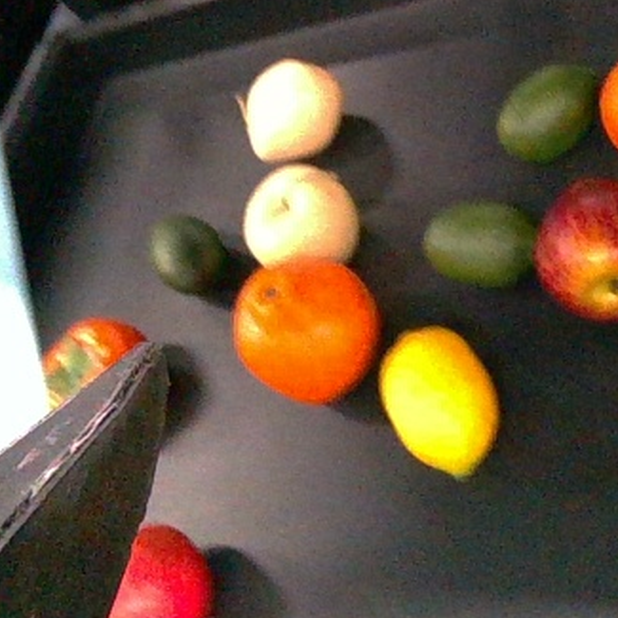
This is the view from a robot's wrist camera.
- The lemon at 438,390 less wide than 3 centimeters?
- Nope
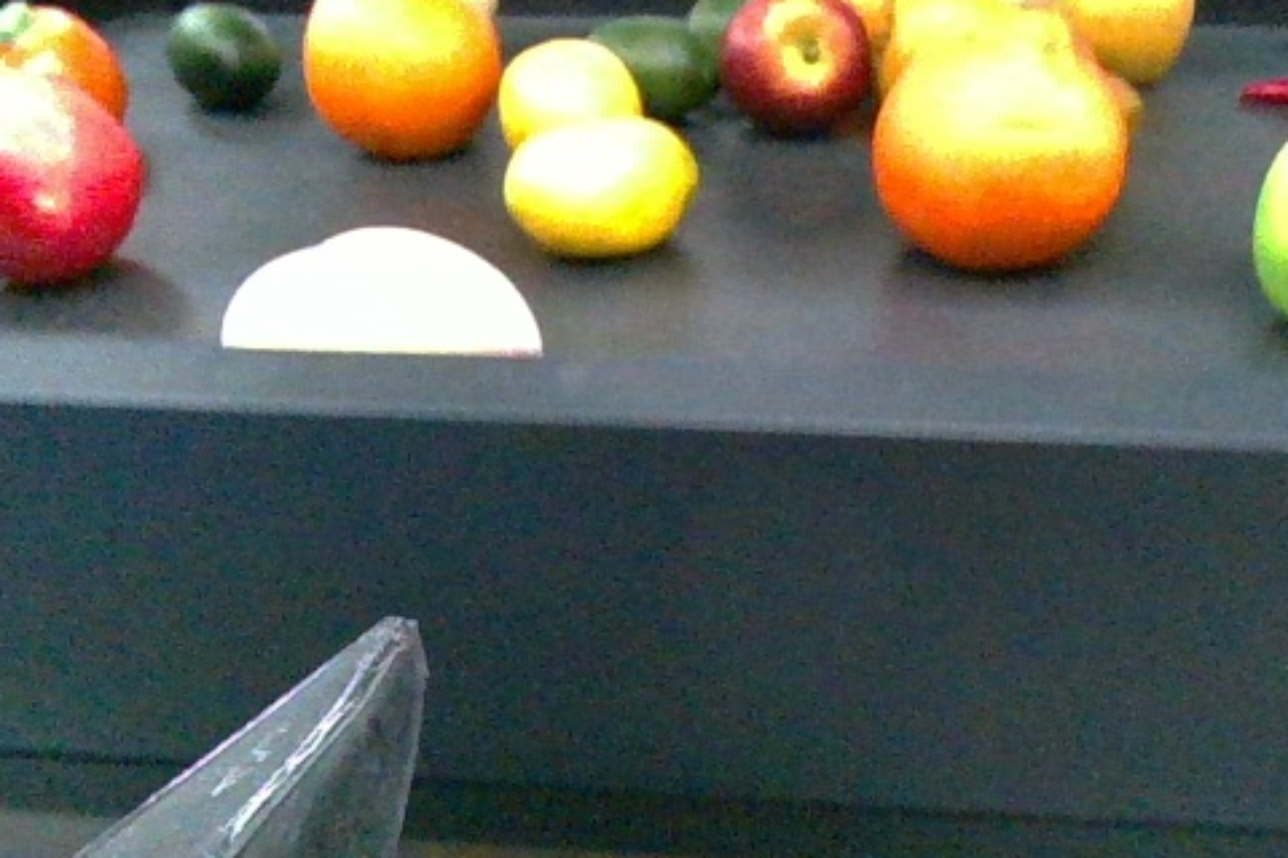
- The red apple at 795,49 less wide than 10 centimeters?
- Yep
